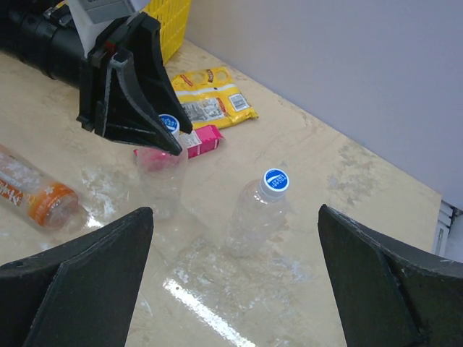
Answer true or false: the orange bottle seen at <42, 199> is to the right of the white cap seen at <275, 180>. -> false
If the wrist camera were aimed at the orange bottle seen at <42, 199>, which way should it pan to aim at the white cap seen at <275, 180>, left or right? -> right
